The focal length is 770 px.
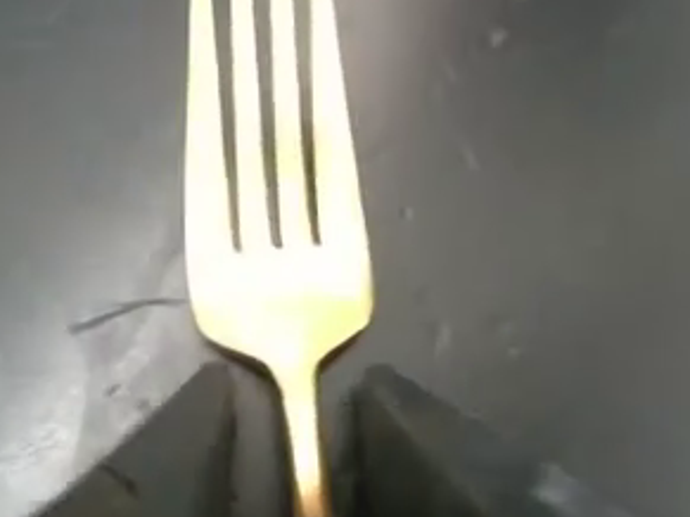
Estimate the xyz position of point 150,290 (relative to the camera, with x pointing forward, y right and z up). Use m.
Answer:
(0.090, -0.023, -0.004)

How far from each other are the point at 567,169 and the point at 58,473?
0.238 feet

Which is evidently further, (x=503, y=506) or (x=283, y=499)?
(x=283, y=499)

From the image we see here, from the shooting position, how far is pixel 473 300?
9.7 centimetres

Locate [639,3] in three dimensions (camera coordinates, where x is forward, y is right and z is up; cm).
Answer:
(11.2, 3.9, 3.5)

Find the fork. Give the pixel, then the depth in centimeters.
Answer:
[280,292], 9.1 centimeters

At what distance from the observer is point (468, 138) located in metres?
0.103

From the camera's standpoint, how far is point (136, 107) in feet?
0.322

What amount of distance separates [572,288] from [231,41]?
54mm

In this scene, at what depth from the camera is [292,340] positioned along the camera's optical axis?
0.089 m

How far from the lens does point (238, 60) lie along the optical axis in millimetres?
101

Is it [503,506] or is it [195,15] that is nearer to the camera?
[503,506]

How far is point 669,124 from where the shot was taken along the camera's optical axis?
0.351 feet

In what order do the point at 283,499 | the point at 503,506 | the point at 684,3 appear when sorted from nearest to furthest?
the point at 503,506 → the point at 283,499 → the point at 684,3

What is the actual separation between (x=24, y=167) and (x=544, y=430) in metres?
0.070

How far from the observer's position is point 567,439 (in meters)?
0.092

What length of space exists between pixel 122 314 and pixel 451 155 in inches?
1.82

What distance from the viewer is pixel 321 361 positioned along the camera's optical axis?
0.292ft
